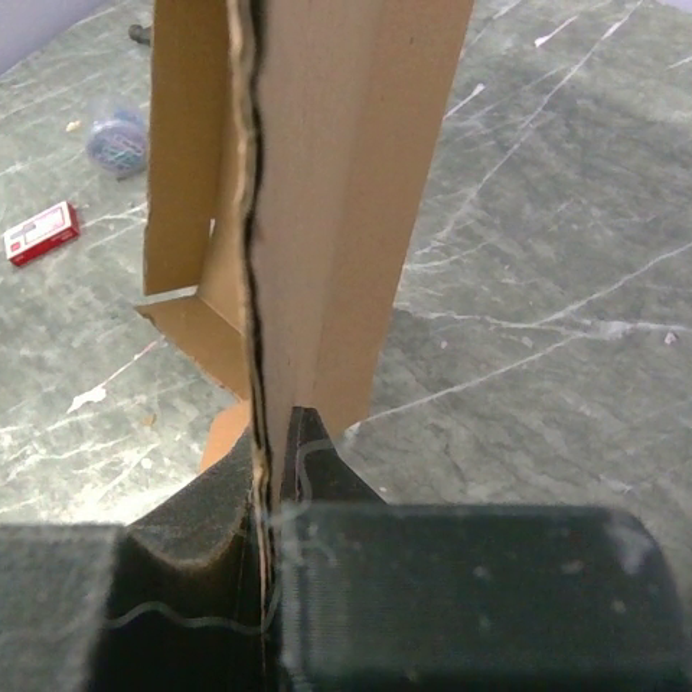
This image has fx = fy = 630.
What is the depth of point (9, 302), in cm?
56.9
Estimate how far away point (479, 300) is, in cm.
44.0
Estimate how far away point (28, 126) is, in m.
0.699
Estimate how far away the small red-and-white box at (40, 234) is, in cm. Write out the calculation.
Real size ≈ 7.5 cm
Edge pixels: (6, 252), (75, 216)
Size in the image = √((75 − 6)² + (252 − 216)²) = 78 px
Depth = focal length × real size ÷ size in the image = 630 × 7.5 ÷ 78 = 60.6 cm
